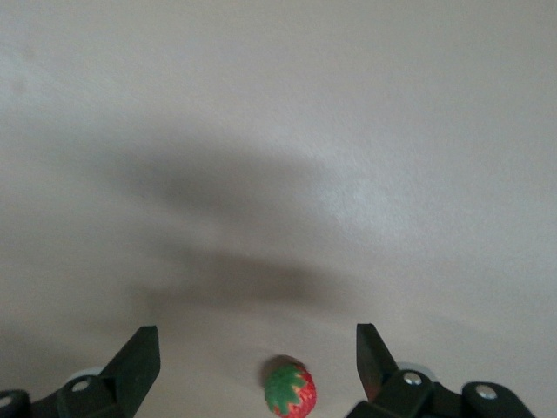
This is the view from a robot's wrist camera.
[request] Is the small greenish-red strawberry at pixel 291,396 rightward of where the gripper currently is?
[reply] Yes.
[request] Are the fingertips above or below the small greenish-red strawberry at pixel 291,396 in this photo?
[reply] Above.
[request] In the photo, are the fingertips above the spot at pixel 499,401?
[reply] Yes.
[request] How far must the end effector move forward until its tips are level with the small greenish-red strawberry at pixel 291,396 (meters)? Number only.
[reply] 0.023
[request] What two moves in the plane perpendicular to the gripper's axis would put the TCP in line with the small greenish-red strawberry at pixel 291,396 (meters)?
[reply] right: 0.017, then down: 0.050
